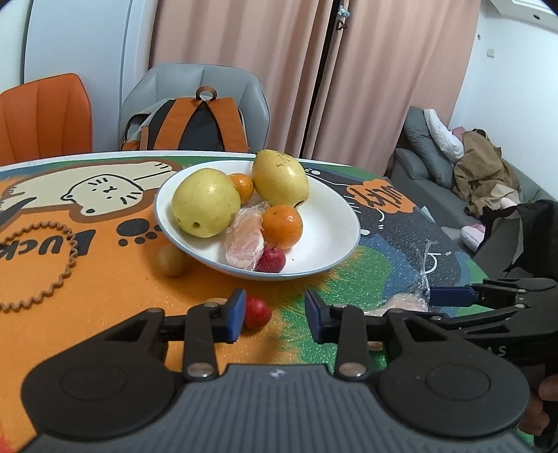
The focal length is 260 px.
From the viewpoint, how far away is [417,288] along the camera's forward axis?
0.25m

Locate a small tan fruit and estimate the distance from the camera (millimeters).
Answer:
(171, 260), 197 millimeters

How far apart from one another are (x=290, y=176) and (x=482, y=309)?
0.968 feet

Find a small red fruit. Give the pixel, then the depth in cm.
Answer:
[257, 312], 17.2 cm

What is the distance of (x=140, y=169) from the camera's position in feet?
1.16

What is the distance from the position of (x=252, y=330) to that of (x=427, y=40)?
225.8cm

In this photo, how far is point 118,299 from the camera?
0.17 meters

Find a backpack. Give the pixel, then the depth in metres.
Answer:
(195, 122), 0.641 metres

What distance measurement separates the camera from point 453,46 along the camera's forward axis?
137.8 cm

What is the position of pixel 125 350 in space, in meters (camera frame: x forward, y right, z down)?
(0.061, -0.044, 0.035)

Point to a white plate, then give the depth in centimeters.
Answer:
[334, 194], 30.5 centimeters

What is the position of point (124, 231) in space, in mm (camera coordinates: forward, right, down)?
(238, -158, -1)

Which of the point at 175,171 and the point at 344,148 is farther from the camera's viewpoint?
the point at 344,148

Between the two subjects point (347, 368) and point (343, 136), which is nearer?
point (347, 368)

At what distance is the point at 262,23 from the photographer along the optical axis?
42.73 inches

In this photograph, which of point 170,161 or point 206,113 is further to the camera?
point 206,113

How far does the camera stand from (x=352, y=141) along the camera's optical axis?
171.6cm

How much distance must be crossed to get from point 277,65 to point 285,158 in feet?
4.31

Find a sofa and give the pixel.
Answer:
[435,167]

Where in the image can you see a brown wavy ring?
[45,264]

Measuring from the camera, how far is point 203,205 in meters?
0.21

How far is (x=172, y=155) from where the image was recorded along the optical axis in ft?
1.36

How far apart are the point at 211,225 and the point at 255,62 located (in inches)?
54.54
